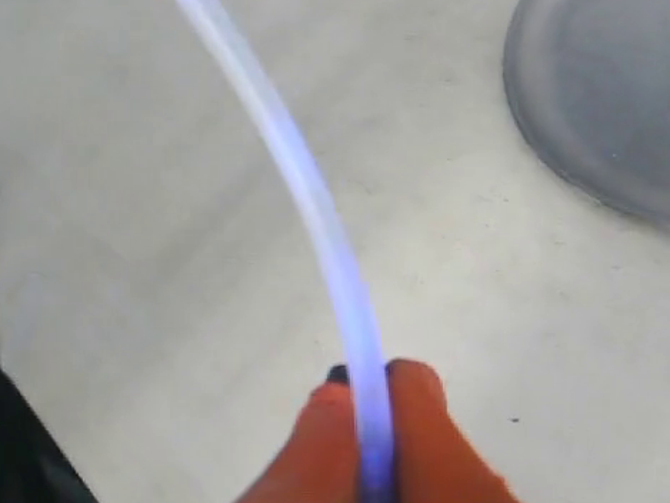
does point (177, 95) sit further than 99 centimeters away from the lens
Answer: No.
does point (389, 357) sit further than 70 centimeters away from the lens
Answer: No.
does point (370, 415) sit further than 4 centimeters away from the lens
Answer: Yes.
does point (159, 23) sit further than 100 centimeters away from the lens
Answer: No.
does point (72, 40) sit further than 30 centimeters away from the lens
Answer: Yes.
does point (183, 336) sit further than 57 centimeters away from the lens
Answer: No.
